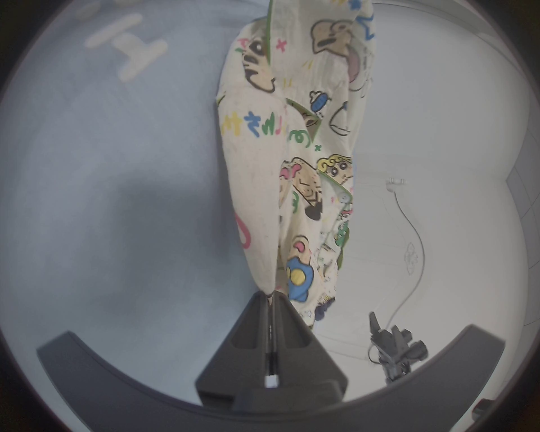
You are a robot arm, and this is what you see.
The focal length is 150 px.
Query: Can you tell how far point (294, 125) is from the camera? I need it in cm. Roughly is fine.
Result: 12
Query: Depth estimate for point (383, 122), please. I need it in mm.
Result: 1065
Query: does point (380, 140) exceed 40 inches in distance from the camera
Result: yes
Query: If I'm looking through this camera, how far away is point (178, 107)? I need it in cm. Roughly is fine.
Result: 5
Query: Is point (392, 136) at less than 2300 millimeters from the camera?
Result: yes
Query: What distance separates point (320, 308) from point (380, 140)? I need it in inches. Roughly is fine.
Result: 68
